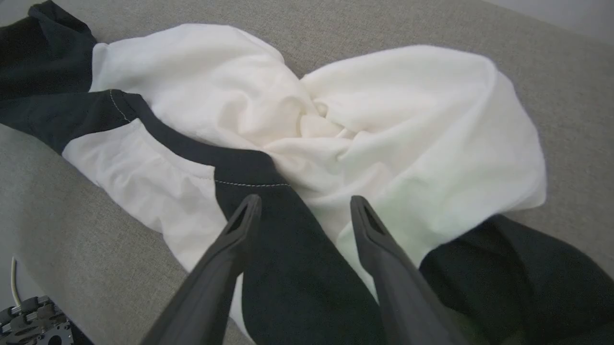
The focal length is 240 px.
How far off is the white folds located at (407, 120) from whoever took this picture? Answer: 12.3 centimetres
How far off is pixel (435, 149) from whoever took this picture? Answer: 11.2 centimetres
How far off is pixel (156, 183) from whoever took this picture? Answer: 16.2 centimetres
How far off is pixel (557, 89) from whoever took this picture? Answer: 19.5 centimetres
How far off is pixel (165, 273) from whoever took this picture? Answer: 16.3 centimetres
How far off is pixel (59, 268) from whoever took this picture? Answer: 18.0 centimetres
